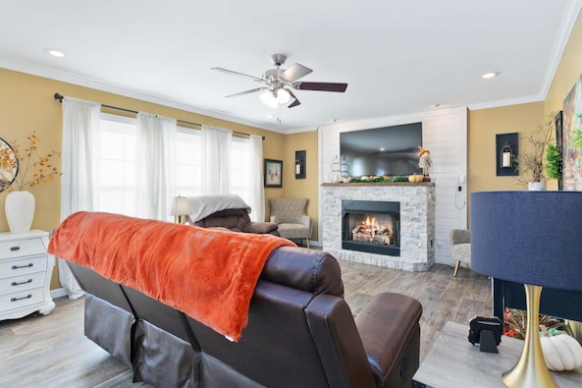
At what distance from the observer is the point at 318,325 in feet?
2.97

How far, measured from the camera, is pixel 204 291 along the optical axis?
112cm

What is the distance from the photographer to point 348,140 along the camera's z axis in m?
5.92

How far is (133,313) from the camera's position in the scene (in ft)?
6.10

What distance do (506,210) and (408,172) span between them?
465cm

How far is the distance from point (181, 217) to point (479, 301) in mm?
4027

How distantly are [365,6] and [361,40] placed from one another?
516mm

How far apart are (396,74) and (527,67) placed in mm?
1344

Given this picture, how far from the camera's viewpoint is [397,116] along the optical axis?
5.47 metres

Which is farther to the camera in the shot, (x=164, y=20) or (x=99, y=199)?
(x=99, y=199)

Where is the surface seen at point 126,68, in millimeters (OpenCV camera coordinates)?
(-1827, -1386, 3321)

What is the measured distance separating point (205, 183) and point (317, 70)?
2703 mm

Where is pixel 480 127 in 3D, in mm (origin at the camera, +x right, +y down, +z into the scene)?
(2940, -1033, 4777)

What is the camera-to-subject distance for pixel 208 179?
5.10m

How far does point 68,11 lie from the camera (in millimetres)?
2246

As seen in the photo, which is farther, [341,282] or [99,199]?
[99,199]

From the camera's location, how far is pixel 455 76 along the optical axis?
11.8 feet

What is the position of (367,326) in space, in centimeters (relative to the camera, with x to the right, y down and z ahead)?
(34, 60, 135)

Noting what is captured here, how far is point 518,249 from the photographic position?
782 millimetres

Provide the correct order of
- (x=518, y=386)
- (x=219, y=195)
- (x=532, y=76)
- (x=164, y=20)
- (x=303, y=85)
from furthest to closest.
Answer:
(x=219, y=195) > (x=532, y=76) > (x=303, y=85) > (x=164, y=20) > (x=518, y=386)

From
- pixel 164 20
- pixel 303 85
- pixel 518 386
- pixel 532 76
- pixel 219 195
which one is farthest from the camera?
pixel 219 195

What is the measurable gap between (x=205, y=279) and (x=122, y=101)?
3.86 metres

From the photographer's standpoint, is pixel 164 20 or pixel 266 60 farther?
pixel 266 60
